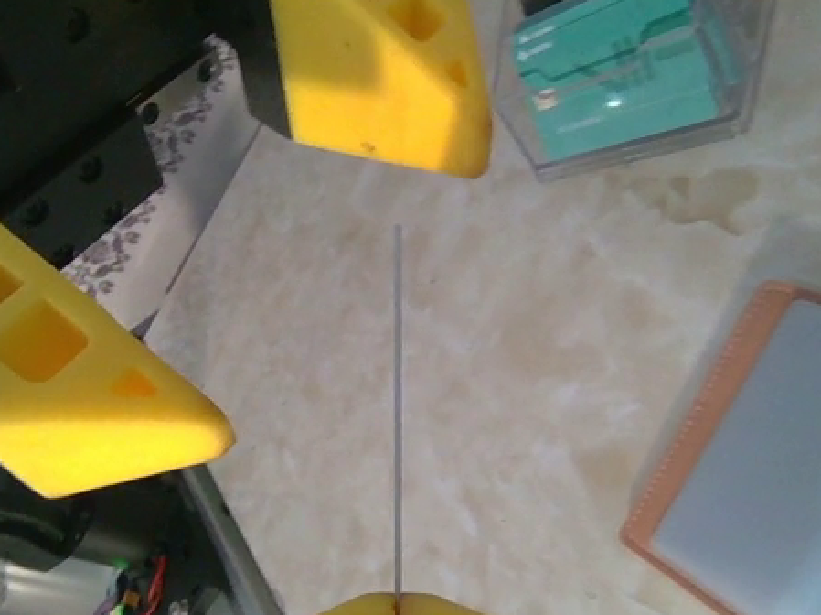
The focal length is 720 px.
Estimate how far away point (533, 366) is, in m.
0.319
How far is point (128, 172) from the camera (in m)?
0.170
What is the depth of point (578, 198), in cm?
33.7
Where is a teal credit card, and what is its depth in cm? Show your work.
Position in the image: (618, 68)
Edge pixels: (526, 90), (720, 25)
Apparent size = sqrt((720 - 526)^2 + (90 - 25)^2) = 205 px
Physical size: about 8.9 cm
Distance = focal length * physical size / apparent size = 720 * 8.9 / 205 = 31.3 cm
